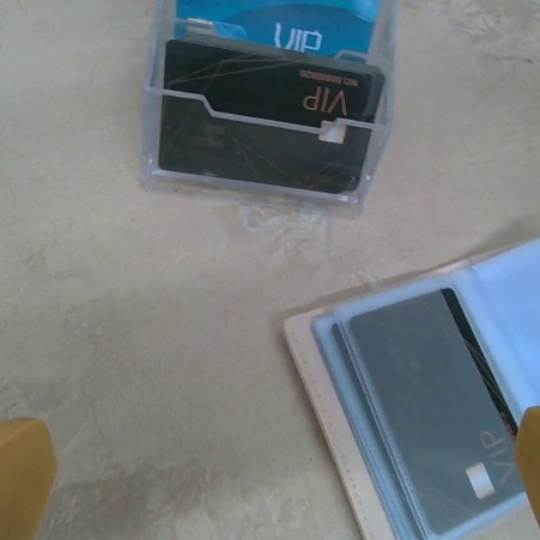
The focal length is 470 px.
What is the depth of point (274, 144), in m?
0.202
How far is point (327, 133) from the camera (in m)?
0.198
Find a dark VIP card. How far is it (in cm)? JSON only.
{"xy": [446, 426], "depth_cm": 18.5}
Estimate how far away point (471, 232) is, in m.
0.239
